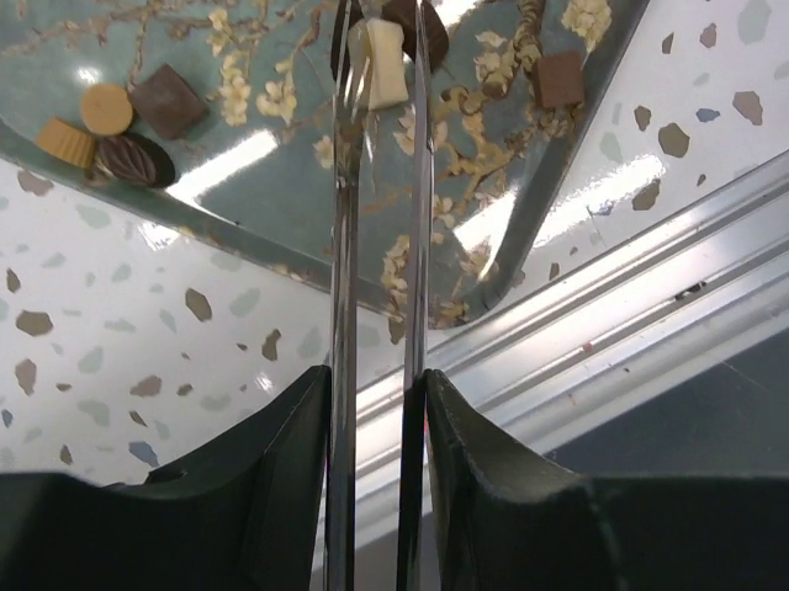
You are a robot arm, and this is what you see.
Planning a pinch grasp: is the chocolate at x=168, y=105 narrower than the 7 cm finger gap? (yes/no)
yes
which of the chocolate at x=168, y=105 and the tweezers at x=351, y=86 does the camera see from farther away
the chocolate
